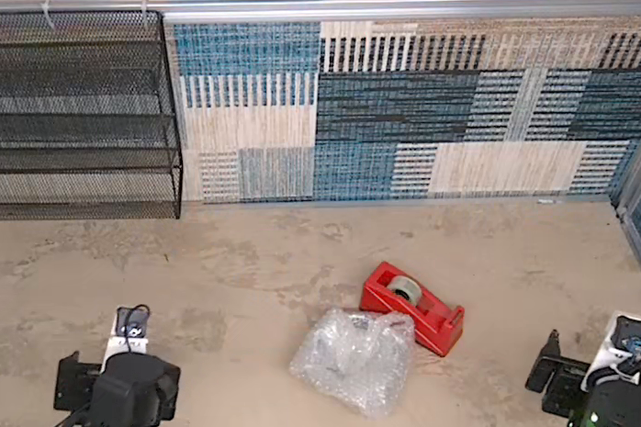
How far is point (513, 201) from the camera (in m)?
1.260
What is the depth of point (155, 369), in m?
0.683
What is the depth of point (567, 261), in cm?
114.5
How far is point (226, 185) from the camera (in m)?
1.237
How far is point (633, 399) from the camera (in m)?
0.643
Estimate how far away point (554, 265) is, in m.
1.124
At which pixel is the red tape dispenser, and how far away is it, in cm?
(439, 324), 100.7 cm
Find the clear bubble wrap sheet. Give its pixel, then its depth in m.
(356, 360), 0.976 m
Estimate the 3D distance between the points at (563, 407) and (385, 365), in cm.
23.9
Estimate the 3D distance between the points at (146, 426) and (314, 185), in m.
0.671
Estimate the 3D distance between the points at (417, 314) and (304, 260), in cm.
22.9
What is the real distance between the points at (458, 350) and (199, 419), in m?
0.395
